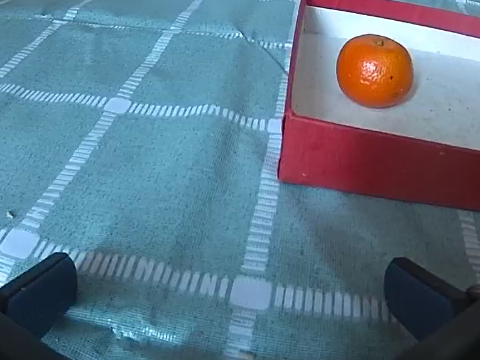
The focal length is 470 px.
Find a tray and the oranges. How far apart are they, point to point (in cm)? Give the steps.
Tray: pixel (433, 177), depth: about 18.2 cm
Oranges: pixel (374, 70), depth: about 23.6 cm
Difference across the image: about 5.3 cm
Depth difference = 23.6 - 18.2 = 5.4 cm
Total distance = sqrt(difference across the image^2 + depth difference^2) = sqrt(5.3^2 + 5.4^2) = 7.6 cm
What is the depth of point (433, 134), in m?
0.24
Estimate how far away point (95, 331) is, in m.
0.14
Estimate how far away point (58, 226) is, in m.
0.17
